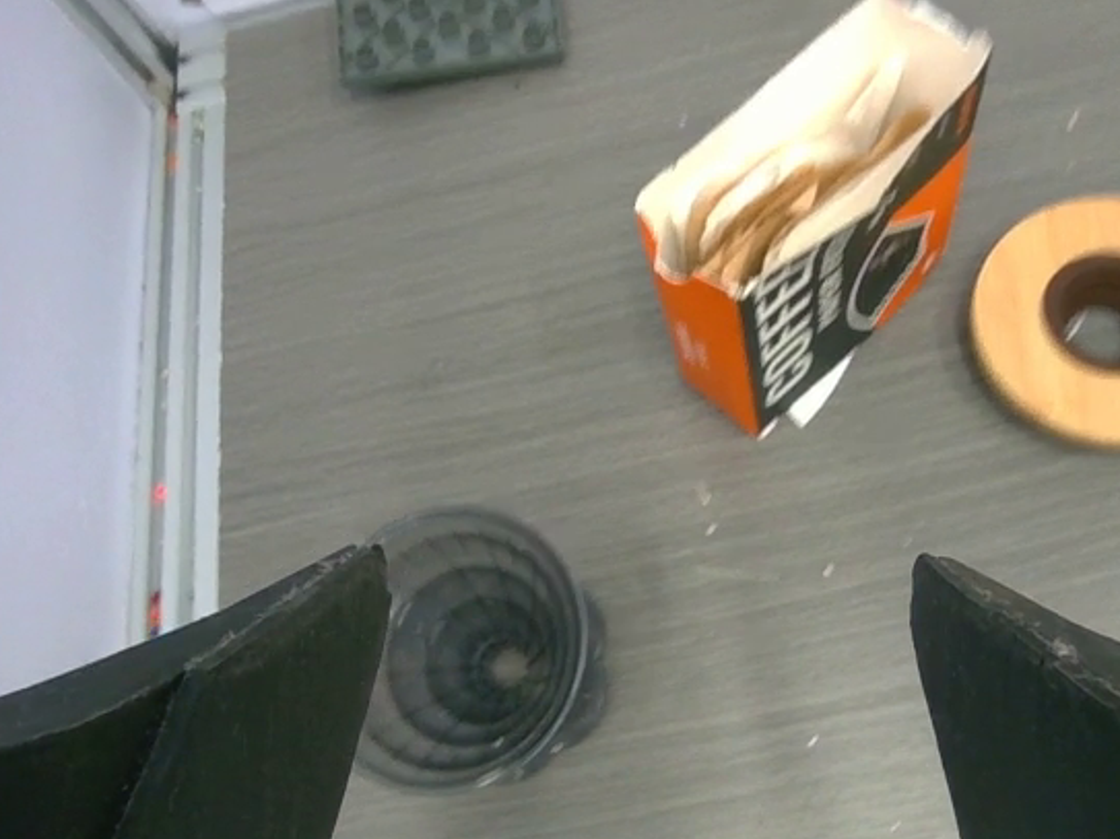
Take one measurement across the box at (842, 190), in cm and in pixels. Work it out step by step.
Actual size ≈ 15.1 cm
Opposite edges: (672, 337), (986, 66)
Size in pixels = sqrt((986 - 672)^2 + (337 - 66)^2) = 415 px
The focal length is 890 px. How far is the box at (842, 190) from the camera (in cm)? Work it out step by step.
Distance = focal length * actual size / size in pixels = 890 * 15.1 / 415 = 32.4 cm
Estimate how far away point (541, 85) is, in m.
0.51
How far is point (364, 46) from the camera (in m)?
0.51
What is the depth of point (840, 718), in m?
0.38
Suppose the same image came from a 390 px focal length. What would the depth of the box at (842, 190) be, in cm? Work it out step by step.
Distance = focal length * actual size / size in pixels = 390 * 15.1 / 415 = 14.2 cm
